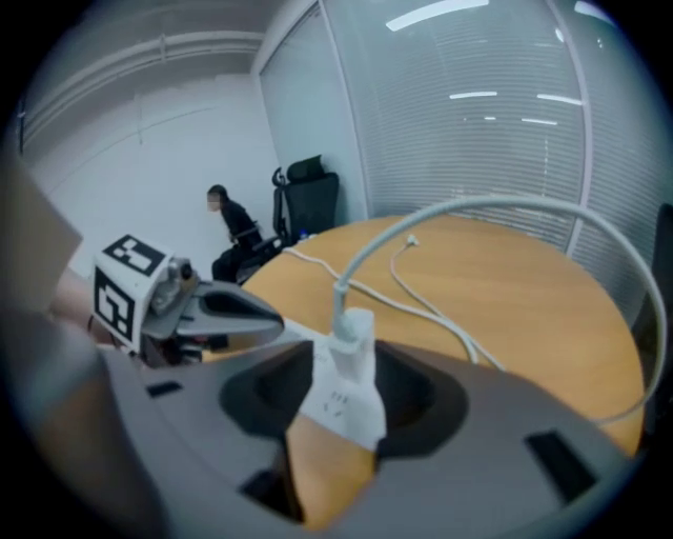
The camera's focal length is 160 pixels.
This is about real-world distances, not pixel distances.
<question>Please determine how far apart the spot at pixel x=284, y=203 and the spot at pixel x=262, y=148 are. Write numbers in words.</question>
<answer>Seventy-eight centimetres.</answer>
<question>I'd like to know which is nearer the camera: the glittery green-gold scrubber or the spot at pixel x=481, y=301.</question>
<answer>No glittery green-gold scrubber in this image.</answer>
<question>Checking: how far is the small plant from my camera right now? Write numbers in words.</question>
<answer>Not in view.</answer>
